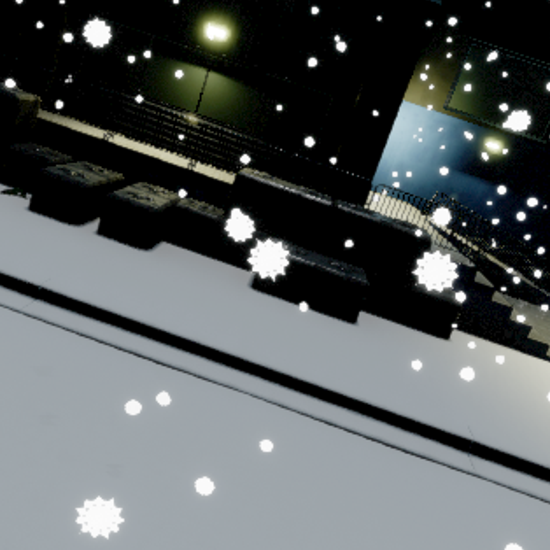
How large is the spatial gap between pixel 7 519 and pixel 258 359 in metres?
3.72

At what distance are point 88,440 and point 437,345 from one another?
7145mm

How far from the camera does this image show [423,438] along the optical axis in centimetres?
750

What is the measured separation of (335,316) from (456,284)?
3263 millimetres

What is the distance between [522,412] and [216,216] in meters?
6.28

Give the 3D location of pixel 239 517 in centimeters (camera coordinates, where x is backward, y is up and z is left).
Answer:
(-513, -210, 32)

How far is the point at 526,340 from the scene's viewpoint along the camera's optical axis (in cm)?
1212

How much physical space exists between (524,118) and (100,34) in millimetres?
3563

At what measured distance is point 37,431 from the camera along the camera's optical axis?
5.24 meters

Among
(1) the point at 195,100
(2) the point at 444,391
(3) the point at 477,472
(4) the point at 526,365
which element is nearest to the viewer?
(3) the point at 477,472

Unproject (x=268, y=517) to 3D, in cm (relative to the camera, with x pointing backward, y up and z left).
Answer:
(-526, -215, 6)

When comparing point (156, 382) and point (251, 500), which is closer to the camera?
point (251, 500)

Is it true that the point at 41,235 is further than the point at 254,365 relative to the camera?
Yes

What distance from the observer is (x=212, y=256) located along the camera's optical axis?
1111cm

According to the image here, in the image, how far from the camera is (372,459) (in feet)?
22.2

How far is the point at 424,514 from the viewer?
6146mm

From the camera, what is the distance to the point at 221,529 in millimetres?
4915

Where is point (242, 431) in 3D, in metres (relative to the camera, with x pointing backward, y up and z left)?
(-6.38, -1.70, 0.36)

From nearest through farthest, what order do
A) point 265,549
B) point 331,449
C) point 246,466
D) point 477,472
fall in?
point 265,549 → point 246,466 → point 331,449 → point 477,472

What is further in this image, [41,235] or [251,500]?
[41,235]

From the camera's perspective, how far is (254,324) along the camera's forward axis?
8.65m

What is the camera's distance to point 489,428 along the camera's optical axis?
802 cm

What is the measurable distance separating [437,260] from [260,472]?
4360 millimetres
